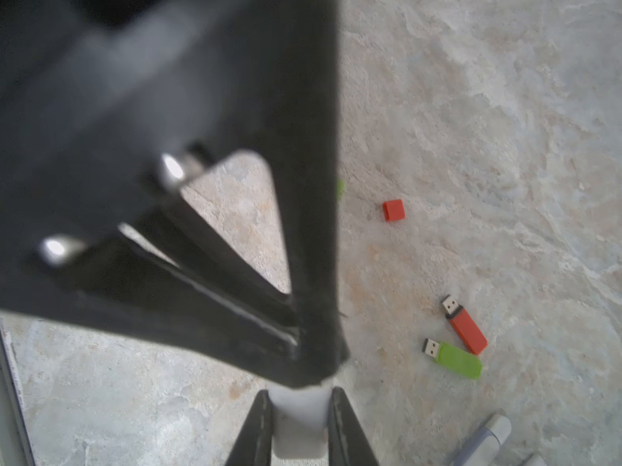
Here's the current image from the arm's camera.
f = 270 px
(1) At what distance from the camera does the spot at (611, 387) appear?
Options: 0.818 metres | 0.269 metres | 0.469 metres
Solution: 0.269 metres
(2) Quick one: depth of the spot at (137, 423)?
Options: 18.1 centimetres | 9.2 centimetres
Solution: 18.1 centimetres
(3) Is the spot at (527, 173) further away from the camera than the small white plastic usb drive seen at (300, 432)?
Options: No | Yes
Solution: Yes
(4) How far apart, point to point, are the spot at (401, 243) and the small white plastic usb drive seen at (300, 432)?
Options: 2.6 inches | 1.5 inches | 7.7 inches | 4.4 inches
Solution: 7.7 inches
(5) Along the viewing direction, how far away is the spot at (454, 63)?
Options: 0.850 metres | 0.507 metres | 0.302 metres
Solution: 0.302 metres
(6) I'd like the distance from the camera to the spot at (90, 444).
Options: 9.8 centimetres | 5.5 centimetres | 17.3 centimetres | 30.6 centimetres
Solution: 17.3 centimetres
